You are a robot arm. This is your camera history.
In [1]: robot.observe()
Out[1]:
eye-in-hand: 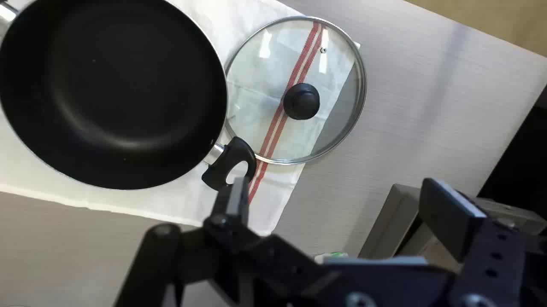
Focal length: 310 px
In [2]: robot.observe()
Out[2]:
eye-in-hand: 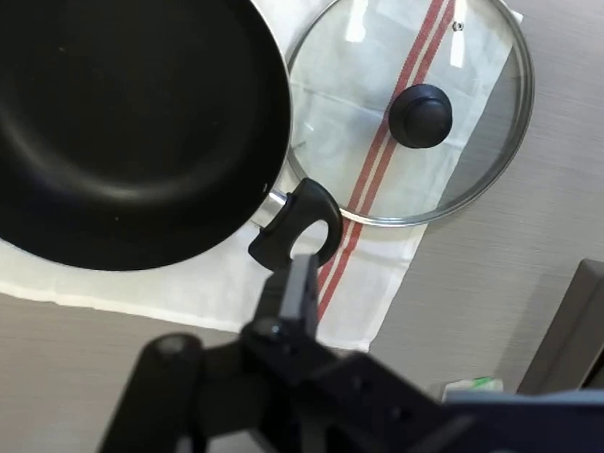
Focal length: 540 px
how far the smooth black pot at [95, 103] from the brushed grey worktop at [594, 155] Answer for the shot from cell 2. 489 millimeters
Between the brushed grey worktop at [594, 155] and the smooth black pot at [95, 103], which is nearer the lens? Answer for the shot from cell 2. The smooth black pot is nearer.
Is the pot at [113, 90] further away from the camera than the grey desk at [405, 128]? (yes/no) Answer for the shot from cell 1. No
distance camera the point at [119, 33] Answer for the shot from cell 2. Roughly 447 millimeters.
